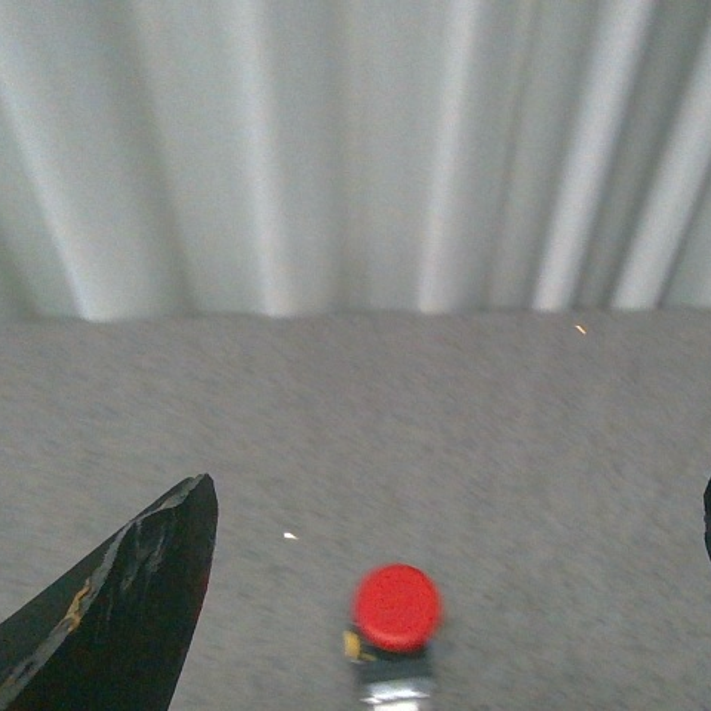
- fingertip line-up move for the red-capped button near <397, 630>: Left: 10 mm / down: 153 mm
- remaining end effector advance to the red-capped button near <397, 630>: 79 mm
